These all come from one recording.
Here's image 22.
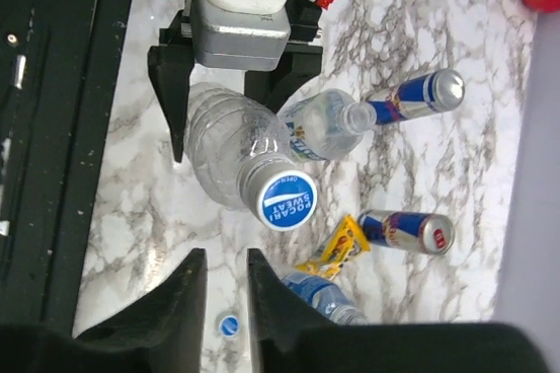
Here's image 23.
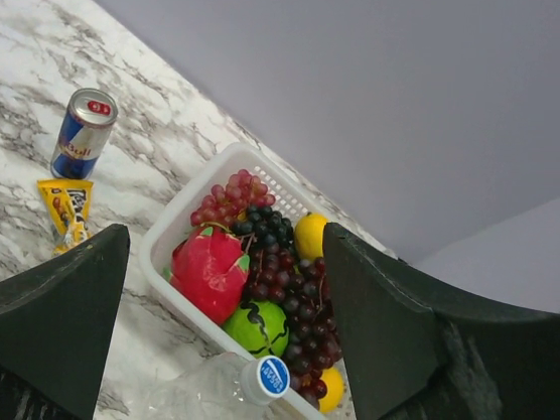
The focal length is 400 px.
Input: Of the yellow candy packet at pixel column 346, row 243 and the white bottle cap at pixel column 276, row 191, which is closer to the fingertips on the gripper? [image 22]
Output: the white bottle cap
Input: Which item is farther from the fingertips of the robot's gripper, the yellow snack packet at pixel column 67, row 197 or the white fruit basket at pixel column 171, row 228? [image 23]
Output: the yellow snack packet
